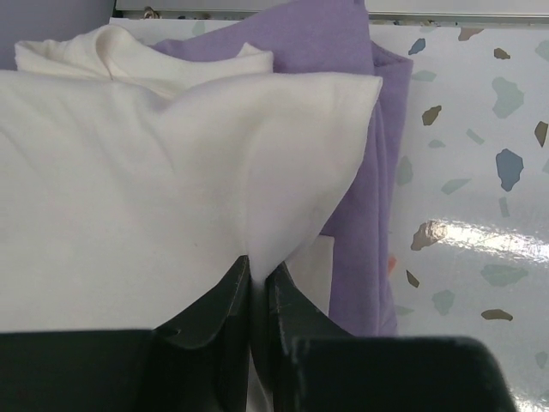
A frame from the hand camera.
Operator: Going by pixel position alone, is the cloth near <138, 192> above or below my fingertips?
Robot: Above.
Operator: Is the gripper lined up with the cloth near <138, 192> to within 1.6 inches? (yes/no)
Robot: No.
